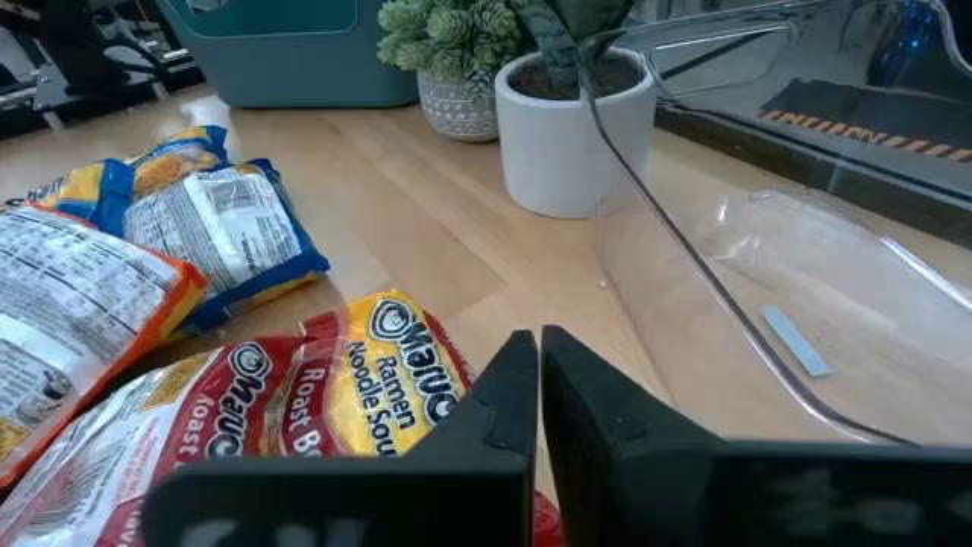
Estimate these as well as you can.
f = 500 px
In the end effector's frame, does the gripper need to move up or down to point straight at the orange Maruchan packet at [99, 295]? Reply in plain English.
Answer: Shift down.
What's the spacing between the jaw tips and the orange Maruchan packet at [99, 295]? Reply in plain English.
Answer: Estimated at 206 mm.
